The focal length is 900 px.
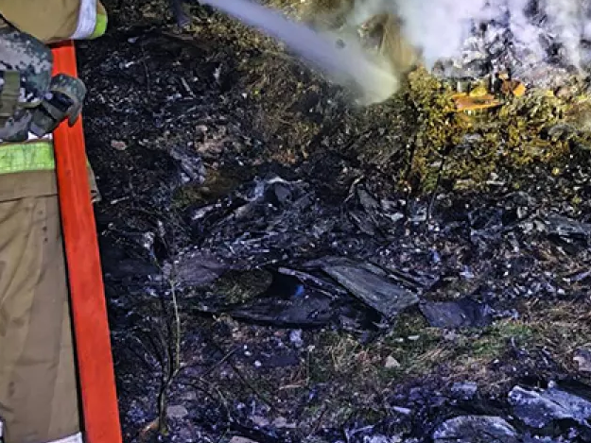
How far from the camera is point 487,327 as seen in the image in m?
4.21

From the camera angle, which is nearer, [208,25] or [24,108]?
[24,108]

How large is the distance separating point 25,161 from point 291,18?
14.1 feet

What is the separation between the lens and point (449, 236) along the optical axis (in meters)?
5.00

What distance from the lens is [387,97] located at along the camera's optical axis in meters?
6.22

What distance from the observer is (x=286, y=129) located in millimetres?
6184

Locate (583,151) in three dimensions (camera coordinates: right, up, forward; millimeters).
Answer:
(1846, 448, 5614)

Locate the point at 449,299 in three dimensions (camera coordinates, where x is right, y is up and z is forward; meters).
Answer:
(0.77, -0.39, 4.46)

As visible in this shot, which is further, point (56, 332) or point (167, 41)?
point (167, 41)

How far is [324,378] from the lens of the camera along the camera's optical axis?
13.0 ft

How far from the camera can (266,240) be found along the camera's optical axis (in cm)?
515

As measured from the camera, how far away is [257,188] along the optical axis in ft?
18.3

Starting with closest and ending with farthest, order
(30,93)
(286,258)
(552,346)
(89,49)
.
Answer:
(30,93)
(552,346)
(286,258)
(89,49)

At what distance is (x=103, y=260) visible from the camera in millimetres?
5002

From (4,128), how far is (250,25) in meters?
4.47

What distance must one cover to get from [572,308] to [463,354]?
2.17 ft

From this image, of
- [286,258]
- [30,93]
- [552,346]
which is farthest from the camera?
[286,258]

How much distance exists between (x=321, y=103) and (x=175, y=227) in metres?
1.52

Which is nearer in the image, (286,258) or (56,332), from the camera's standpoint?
(56,332)

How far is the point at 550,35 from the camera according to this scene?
21.1 ft

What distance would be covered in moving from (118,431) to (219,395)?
48.5 inches

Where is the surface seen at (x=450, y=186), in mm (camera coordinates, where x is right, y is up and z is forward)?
(949, 214, 5445)

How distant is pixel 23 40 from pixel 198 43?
442 centimetres
